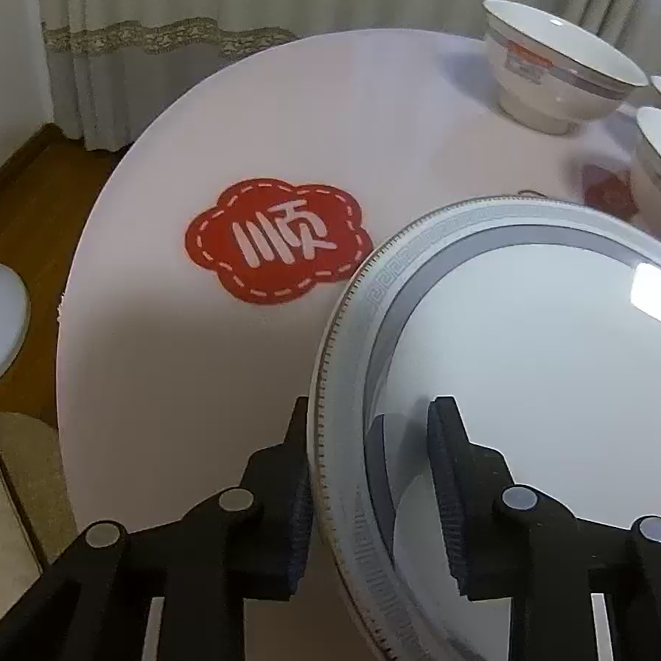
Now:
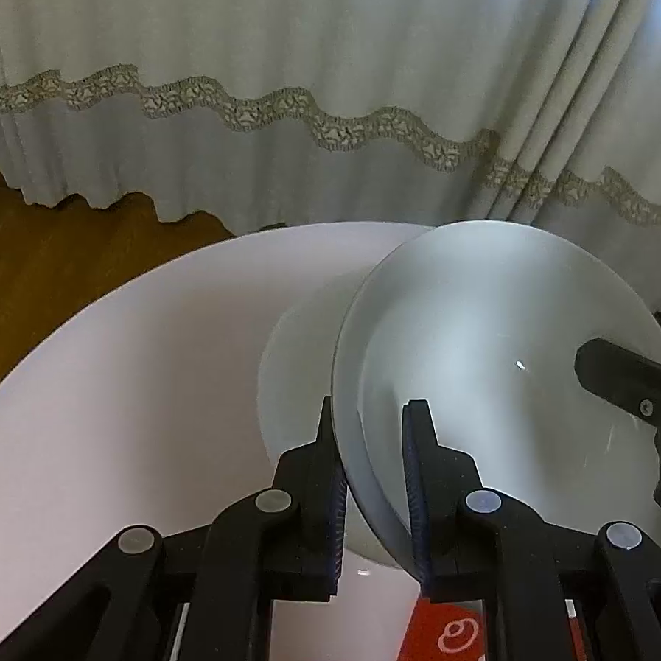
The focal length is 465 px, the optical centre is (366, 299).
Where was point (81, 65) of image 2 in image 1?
[162, 13]
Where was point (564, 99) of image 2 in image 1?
hidden
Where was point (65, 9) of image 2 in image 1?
out of view
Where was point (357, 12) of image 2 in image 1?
out of view
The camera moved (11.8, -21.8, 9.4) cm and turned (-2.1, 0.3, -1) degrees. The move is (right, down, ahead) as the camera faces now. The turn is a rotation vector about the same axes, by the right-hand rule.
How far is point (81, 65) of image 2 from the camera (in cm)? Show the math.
In image 1: (162, 13)
Lens distortion: too large to triangulate
Estimated depth ≈ 70.9 cm
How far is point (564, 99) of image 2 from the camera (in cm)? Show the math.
In image 1: hidden, so can't triangulate
Estimated depth ≈ 68.9 cm
